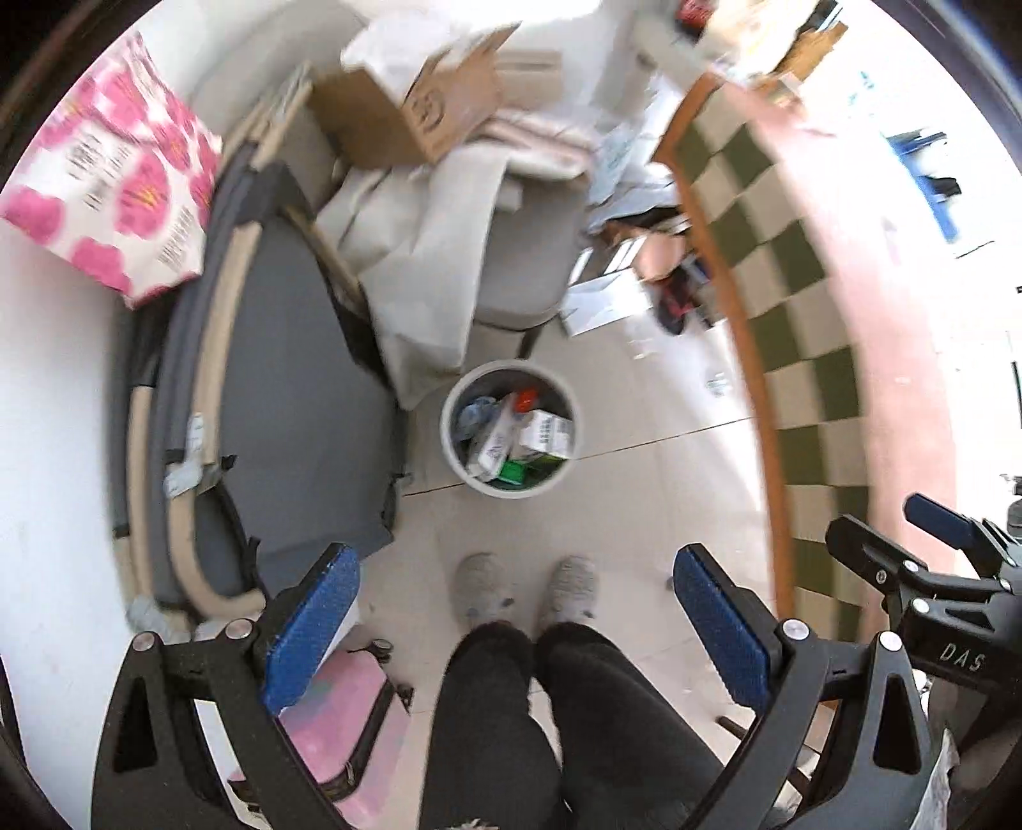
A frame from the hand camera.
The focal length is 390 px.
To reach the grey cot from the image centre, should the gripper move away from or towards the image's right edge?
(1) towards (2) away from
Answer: (2) away from
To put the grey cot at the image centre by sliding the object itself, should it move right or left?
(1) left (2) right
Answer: (2) right
